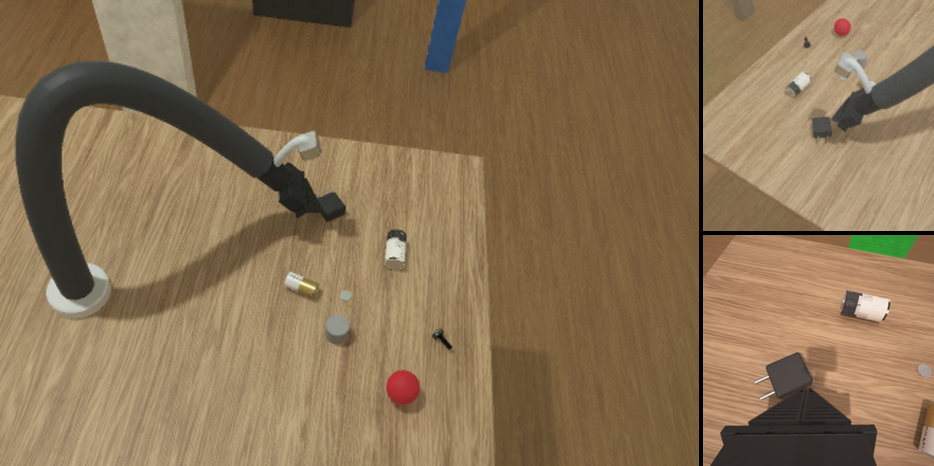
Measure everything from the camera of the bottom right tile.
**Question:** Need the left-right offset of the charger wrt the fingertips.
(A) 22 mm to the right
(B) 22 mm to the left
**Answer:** B

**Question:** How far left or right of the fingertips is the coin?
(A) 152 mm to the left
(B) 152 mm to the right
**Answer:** B

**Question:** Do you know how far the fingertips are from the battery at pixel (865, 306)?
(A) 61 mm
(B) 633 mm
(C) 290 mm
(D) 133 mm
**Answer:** D

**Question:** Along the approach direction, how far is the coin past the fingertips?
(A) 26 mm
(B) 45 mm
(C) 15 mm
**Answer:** B

